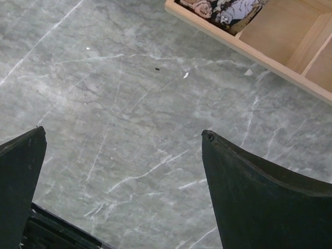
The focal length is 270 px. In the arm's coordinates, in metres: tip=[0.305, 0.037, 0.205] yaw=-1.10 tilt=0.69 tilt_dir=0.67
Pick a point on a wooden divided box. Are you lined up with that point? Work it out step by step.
Wooden divided box: at (295, 36)
Going straight down, the gripper lands at: (152, 86)
Offset right in the picture: about 0.164 m
Offset up in the picture: about 0.062 m
Picture right, in the arm's axes = (cos(yaw), sin(yaw)) = (cos(-1.10), sin(-1.10)) = (0.454, -0.891)
Picture up, in the arm's axes = (-sin(yaw), cos(yaw)) = (0.891, 0.454)
Move = offset right * picture right + offset up * picture up = 0.164 * (0.454, -0.891) + 0.062 * (0.891, 0.454) = (0.130, -0.118) m
Goal = tip + move = (0.305, 0.037) + (0.130, -0.118) = (0.435, -0.081) m
Length of the move = sqrt(0.130^2 + (-0.118)^2) = 0.176 m
Lined up (within 0.02 m)? 0.176 >= 0.02, so no
